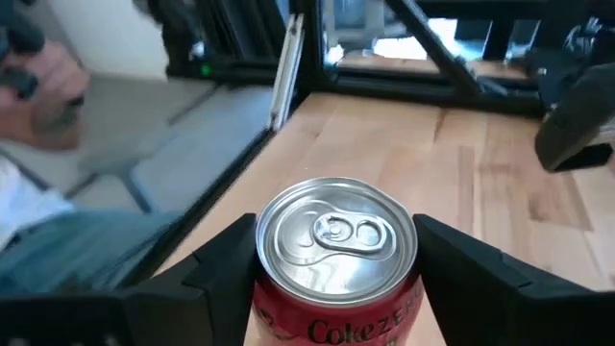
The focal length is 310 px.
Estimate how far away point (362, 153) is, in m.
0.350
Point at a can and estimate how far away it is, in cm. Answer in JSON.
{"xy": [338, 286], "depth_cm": 8.4}
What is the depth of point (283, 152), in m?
0.363
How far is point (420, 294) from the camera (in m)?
0.095
